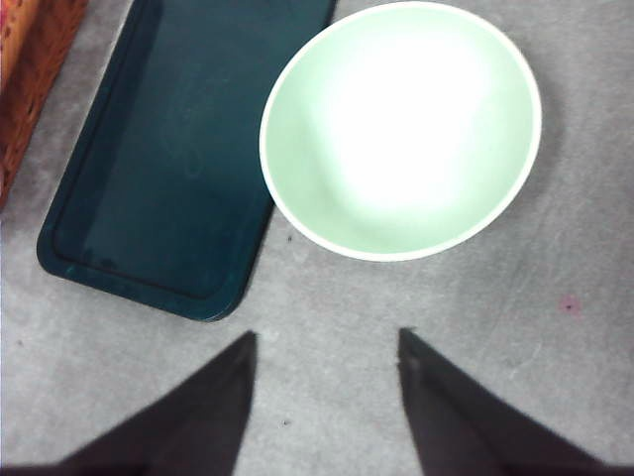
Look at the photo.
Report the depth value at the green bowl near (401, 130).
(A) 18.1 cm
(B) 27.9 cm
(B)
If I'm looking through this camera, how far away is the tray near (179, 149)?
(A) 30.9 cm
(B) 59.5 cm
(A)
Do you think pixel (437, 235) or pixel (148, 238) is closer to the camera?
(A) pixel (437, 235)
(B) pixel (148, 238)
(A)
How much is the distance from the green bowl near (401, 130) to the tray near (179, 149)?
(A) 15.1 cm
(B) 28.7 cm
(A)
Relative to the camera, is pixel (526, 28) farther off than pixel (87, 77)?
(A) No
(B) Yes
(A)
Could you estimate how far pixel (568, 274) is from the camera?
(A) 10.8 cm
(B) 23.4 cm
(B)
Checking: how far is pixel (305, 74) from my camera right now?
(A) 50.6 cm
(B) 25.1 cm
(B)
